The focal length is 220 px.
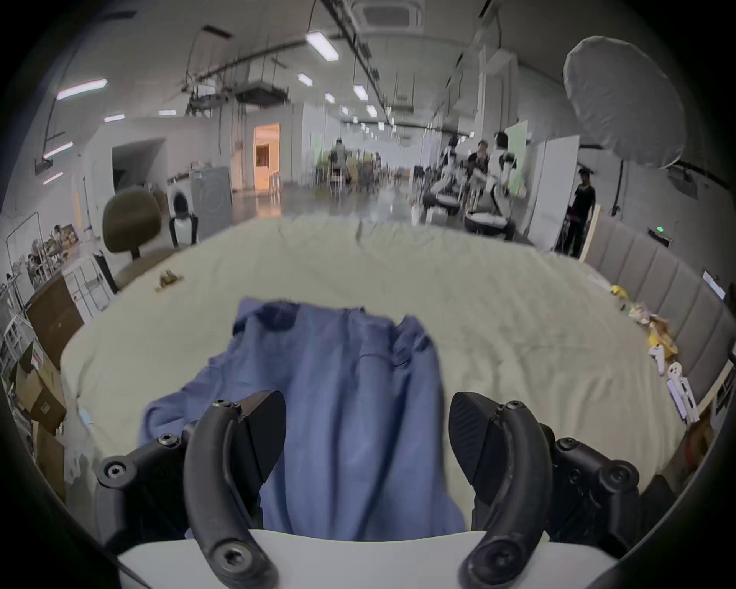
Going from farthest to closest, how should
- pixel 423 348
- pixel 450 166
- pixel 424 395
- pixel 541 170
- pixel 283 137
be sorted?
1. pixel 283 137
2. pixel 450 166
3. pixel 541 170
4. pixel 423 348
5. pixel 424 395

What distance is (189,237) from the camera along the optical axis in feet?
5.975

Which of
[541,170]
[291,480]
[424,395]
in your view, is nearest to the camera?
[291,480]

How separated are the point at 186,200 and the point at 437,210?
3.413 metres

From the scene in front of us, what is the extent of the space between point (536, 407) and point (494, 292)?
32.2 cm

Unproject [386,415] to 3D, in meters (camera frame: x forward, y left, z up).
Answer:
(0.198, -0.018, -0.120)

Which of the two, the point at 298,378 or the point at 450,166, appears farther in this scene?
the point at 450,166

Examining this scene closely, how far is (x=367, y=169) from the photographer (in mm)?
5648

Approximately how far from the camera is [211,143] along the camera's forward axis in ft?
15.221

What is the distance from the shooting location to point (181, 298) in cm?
38.1

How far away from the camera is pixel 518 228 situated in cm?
322.0

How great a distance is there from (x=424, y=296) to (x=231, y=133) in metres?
8.102

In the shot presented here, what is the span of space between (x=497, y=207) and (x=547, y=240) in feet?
2.818

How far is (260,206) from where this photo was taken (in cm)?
408.4

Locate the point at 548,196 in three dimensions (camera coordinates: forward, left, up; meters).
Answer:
(2.226, -2.598, 1.430)

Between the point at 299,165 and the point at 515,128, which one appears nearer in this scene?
the point at 515,128

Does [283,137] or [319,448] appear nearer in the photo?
[319,448]

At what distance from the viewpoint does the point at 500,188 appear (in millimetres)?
2316

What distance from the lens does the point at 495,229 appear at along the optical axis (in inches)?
97.15

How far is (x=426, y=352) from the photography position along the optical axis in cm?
27.3

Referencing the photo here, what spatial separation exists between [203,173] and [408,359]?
8.346 feet

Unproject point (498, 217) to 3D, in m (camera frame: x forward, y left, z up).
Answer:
(2.477, -1.739, 1.045)

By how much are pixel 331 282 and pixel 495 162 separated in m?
2.972
